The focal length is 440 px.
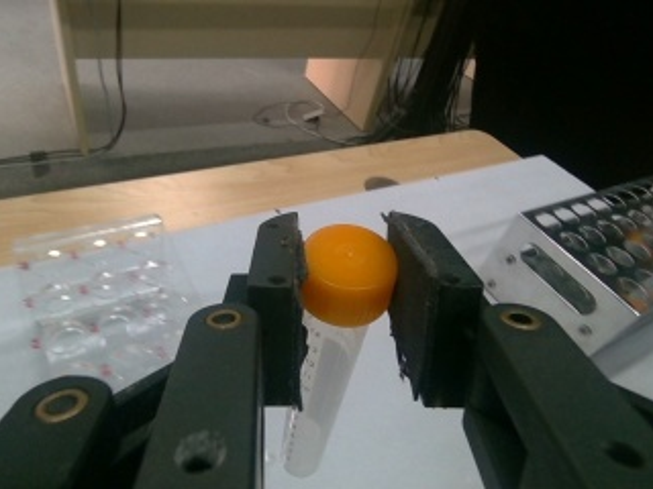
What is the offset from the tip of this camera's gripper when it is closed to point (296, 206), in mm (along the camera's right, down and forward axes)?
(-30, -37, 295)

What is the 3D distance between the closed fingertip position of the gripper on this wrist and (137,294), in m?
0.145

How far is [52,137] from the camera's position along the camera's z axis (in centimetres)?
149.9

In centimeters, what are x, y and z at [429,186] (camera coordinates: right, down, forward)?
(11.0, -6.2, 48.4)

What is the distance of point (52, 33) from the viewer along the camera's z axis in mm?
2109

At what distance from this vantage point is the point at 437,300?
0.078m

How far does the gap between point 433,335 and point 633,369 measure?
0.360 metres

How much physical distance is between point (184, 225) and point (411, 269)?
0.330m

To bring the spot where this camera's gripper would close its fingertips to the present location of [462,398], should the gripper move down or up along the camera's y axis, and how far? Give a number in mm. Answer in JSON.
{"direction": "down", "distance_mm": 27}

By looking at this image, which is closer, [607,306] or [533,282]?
[607,306]

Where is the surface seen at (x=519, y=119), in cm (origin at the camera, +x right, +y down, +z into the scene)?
(56.8, -37.1, 134.6)

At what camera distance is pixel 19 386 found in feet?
0.775

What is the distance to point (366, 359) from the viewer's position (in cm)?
30.5

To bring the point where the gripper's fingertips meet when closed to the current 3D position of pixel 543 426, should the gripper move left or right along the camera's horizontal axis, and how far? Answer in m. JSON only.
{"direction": "right", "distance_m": 0.023}

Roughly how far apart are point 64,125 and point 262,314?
183.0 cm

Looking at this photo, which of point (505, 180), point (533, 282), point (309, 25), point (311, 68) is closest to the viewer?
point (533, 282)

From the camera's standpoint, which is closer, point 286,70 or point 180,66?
point 180,66

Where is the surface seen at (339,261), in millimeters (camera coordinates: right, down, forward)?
(3, 4, 95)

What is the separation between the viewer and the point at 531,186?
531mm

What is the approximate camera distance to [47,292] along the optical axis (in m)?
0.207

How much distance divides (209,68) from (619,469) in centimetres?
240.9

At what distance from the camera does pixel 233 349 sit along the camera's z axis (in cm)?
6.3

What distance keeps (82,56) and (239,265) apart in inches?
48.88

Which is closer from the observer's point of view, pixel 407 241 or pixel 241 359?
pixel 241 359

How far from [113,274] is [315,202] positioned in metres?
0.225

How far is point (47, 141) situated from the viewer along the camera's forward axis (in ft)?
4.838

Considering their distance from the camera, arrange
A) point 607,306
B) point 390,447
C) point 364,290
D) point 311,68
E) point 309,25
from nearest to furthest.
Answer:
point 364,290 → point 390,447 → point 607,306 → point 309,25 → point 311,68
